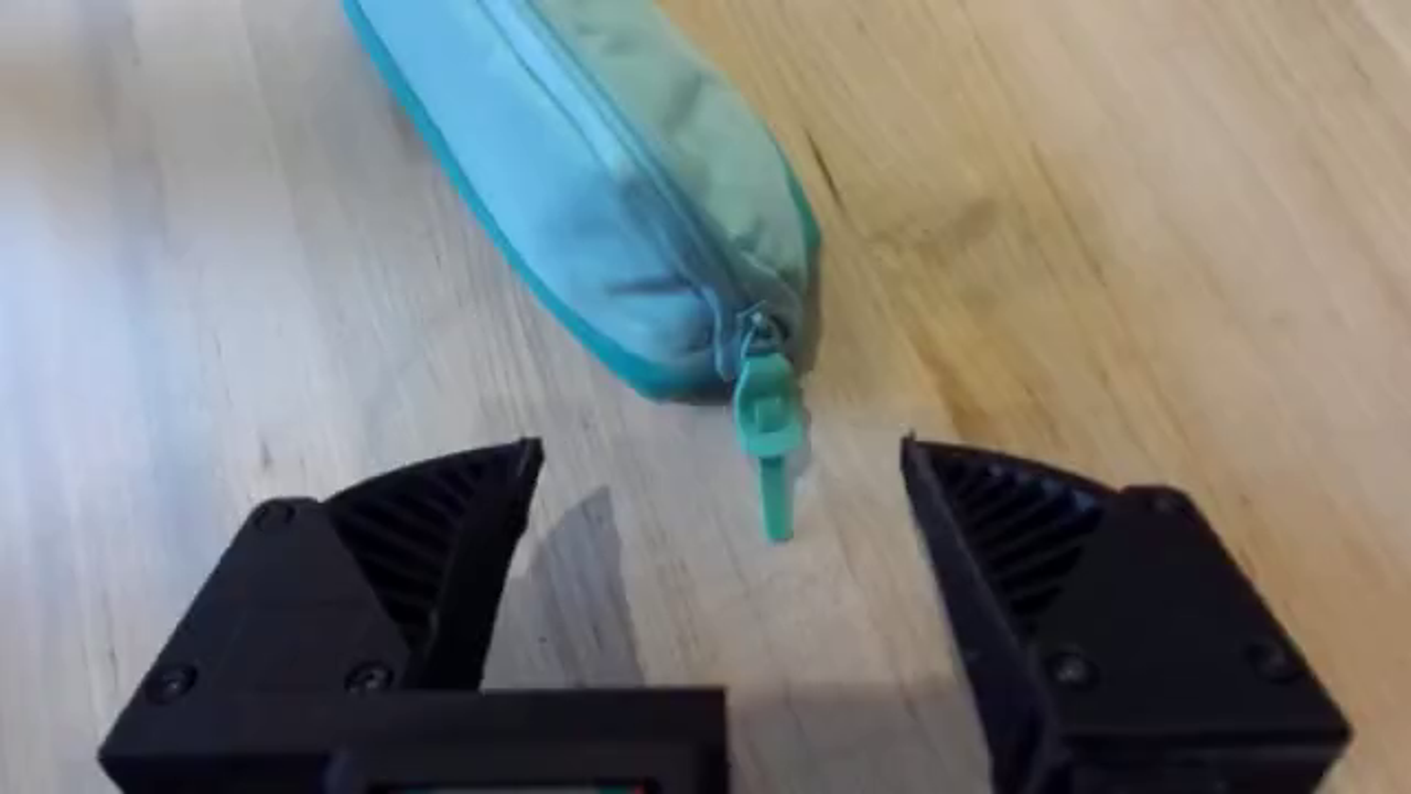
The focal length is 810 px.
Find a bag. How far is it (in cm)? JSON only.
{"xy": [609, 155], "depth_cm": 17.8}
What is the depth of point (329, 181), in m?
0.295
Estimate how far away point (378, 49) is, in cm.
27.9
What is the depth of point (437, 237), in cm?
28.4
